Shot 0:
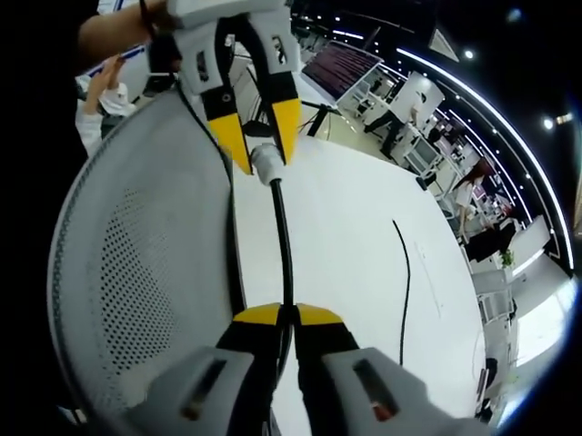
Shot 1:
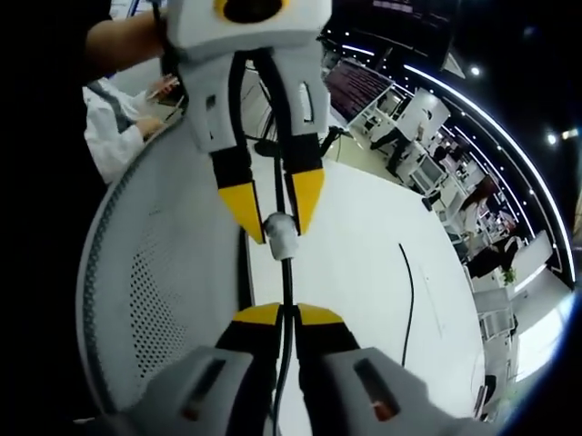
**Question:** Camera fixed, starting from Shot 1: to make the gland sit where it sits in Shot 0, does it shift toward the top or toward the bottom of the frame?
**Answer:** toward the top

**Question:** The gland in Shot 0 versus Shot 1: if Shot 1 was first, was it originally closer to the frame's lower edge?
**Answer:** yes

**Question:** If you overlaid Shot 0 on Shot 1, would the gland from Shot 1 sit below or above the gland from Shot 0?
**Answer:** below

